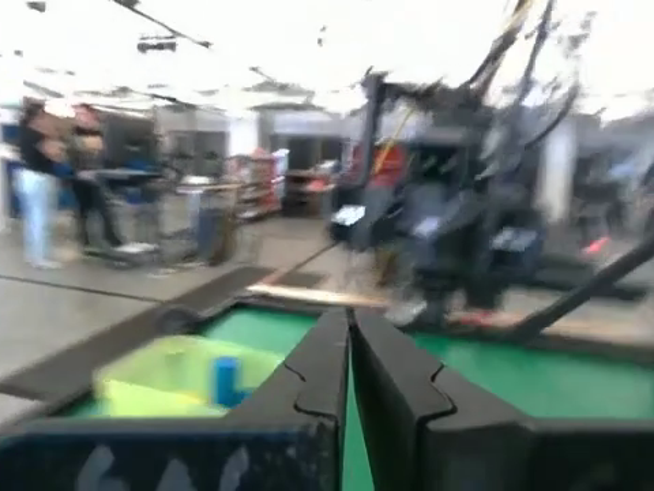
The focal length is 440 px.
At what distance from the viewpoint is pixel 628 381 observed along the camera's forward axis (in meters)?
0.562

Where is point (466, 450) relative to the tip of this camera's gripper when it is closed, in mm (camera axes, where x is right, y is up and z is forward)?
(9, -1, -64)

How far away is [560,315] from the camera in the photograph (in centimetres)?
73.8

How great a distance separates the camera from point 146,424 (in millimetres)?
35

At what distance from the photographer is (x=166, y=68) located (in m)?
4.654

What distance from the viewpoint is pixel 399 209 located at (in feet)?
1.426

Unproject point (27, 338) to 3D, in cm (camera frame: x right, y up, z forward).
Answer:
(-185.1, -57.7, 263.2)

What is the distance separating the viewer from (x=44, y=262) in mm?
4142

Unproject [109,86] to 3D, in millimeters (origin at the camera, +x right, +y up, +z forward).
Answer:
(-2320, 1692, 4604)

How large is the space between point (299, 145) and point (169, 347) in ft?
14.897

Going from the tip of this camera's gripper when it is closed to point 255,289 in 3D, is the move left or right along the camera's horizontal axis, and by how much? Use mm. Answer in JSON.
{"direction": "left", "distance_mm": 149}

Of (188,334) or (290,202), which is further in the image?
(290,202)

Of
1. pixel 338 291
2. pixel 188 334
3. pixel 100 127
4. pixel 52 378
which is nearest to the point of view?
pixel 188 334

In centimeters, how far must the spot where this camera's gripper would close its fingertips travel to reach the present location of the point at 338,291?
76.9

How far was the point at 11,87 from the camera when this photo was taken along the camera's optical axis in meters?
4.339

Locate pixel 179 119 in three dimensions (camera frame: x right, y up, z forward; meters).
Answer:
(-1.617, 1.374, 4.755)

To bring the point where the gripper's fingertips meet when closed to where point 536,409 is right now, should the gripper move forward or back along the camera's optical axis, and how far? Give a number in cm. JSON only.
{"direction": "forward", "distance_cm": 38.3}

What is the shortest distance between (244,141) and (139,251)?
5.343ft

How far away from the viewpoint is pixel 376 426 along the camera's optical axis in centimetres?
8.1

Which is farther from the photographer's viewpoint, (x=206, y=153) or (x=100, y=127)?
(x=206, y=153)

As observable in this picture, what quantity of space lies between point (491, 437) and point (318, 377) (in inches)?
1.28

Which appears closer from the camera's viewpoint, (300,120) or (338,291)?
(338,291)

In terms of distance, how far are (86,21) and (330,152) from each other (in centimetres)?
284.0

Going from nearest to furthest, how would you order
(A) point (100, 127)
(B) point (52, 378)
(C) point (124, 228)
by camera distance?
(B) point (52, 378), (A) point (100, 127), (C) point (124, 228)

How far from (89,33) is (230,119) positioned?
1662mm

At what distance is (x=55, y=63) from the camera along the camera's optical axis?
445.2cm

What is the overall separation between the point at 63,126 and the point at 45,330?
2.056 meters
